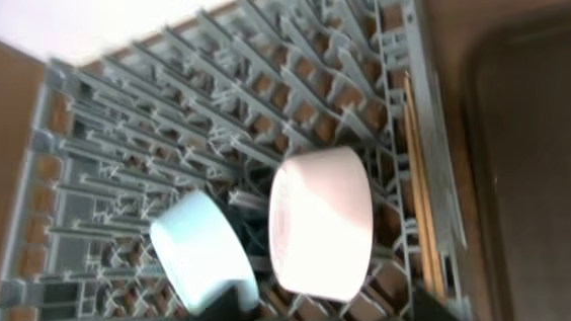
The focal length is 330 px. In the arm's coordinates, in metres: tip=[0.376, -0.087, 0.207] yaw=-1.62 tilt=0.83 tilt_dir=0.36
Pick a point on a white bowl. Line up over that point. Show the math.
White bowl: at (319, 223)
Where the gripper would land: (416, 286)
Gap right in the image: about -0.042 m
Gap up in the image: about 0.039 m
Image right, in the arm's axes = (cos(yaw), sin(yaw)) = (cos(-1.62), sin(-1.62)) = (-0.049, -0.999)
Image up, in the arm's axes = (-sin(yaw), cos(yaw)) = (0.999, -0.049)
Move = gap right * image right + gap up * image up = -0.042 * (-0.049, -0.999) + 0.039 * (0.999, -0.049) = (0.041, 0.040) m
Goal = tip + move = (0.376, -0.087) + (0.041, 0.040) = (0.417, -0.047) m
Length of the move = sqrt(0.041^2 + 0.040^2) = 0.057 m
Lined up already (within 0.02 m)? 0.057 >= 0.02, so no
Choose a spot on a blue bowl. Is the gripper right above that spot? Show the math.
Blue bowl: at (202, 252)
Where the gripper would land: (416, 286)
Gap right in the image: about -0.145 m
Gap up in the image: about 0.024 m
Image right, in the arm's axes = (cos(yaw), sin(yaw)) = (cos(-1.62), sin(-1.62)) = (-0.049, -0.999)
Image up, in the arm's axes = (-sin(yaw), cos(yaw)) = (0.999, -0.049)
Move = gap right * image right + gap up * image up = -0.145 * (-0.049, -0.999) + 0.024 * (0.999, -0.049) = (0.031, 0.144) m
Goal = tip + move = (0.376, -0.087) + (0.031, 0.144) = (0.407, 0.057) m
Length of the move = sqrt(0.031^2 + 0.144^2) = 0.147 m
Lined up (within 0.02 m)? 0.147 >= 0.02, so no
